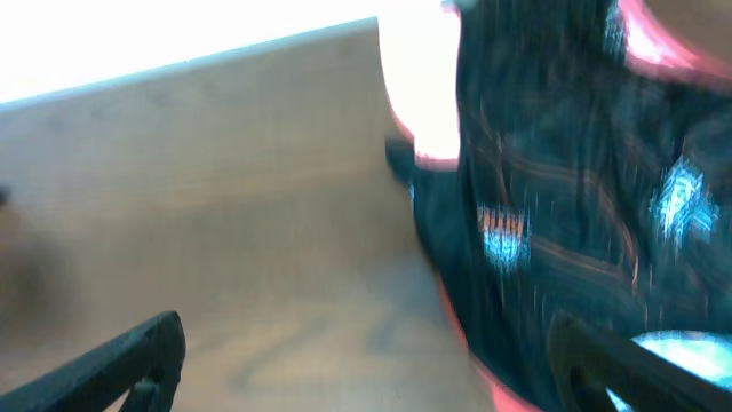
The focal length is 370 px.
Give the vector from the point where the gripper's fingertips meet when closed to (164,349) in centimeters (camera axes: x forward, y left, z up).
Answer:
(-0.9, 4.6, 0.1)

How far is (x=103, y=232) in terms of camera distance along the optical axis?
1.599 ft

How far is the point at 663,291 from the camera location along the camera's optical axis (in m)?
0.325

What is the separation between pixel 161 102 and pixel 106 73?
16.5 centimetres

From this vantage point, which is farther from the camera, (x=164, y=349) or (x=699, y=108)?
(x=699, y=108)

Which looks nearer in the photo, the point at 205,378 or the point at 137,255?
the point at 205,378

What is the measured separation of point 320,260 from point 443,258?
0.448ft

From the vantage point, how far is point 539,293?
13.33 inches

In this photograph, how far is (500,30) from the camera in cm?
55.1

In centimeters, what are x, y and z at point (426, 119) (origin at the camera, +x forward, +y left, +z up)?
(47.2, -8.1, 10.8)

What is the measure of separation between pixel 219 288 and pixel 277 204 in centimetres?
12.1

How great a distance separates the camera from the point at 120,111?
0.631m

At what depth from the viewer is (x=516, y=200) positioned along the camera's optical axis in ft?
1.293

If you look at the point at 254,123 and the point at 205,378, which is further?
the point at 254,123

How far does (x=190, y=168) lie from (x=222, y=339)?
25.9cm

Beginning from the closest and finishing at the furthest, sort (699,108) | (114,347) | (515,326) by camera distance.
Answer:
1. (114,347)
2. (515,326)
3. (699,108)

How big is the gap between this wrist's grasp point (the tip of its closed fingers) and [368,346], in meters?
0.280

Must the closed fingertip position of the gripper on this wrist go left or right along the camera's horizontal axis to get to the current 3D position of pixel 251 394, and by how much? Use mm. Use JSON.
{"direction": "left", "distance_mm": 105}

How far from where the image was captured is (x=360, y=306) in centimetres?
37.9

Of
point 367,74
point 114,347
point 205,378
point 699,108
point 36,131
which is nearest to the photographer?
point 114,347

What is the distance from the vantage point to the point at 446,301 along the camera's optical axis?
36.7cm

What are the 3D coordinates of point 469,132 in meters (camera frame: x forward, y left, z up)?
(0.445, -0.128, 0.087)

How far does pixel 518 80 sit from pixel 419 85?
0.133 meters

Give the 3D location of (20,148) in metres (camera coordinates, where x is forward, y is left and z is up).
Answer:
(0.620, 0.578, 0.095)

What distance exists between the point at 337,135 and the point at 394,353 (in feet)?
0.972

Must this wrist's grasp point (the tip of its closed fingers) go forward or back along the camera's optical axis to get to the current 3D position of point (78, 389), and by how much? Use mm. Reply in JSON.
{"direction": "back", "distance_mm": 34}

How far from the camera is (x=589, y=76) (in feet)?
1.565
